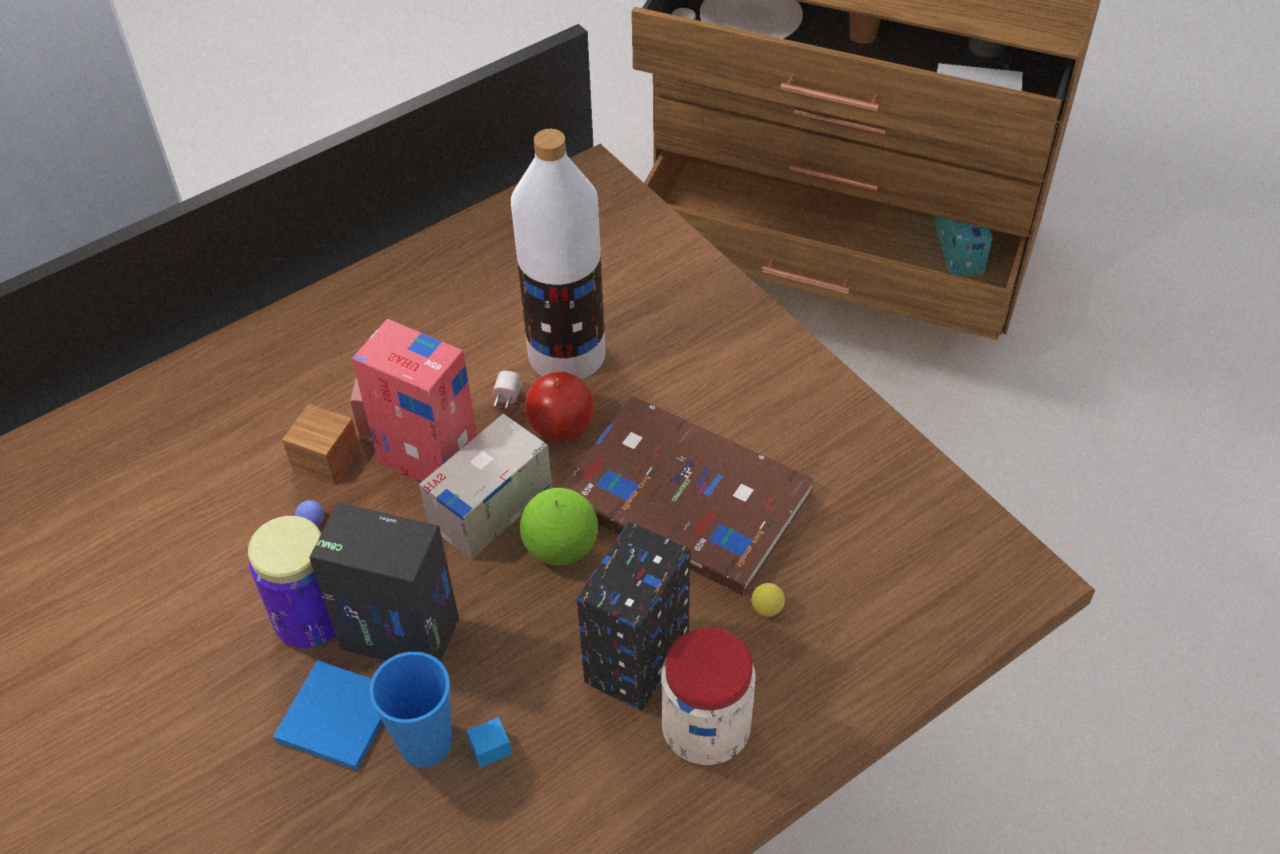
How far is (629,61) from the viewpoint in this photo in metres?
3.284

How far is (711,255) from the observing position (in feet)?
5.731

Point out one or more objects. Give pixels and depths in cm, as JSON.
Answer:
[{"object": "ball", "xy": [311, 512], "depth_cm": 148.4}, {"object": "box", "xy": [486, 485], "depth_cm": 144.3}]

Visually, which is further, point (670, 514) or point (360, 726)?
point (670, 514)

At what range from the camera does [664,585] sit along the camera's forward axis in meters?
1.274

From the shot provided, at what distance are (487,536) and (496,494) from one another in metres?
0.055

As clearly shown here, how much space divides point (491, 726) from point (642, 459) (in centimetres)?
34.0

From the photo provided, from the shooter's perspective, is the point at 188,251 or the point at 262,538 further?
the point at 188,251

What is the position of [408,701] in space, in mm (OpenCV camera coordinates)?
(-212, 251, 1333)

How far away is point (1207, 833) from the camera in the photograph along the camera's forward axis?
212.4 cm

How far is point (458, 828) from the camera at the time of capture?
51.07 inches

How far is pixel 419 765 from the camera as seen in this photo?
52.44 inches

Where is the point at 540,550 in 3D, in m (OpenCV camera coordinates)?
(-0.098, 0.121, 1.430)

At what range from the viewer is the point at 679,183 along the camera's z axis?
9.274 ft

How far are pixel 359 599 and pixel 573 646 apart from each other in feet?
0.715

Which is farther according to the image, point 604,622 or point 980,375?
point 980,375

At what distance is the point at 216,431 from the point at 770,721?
0.683 meters

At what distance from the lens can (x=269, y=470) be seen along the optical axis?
61.14 inches
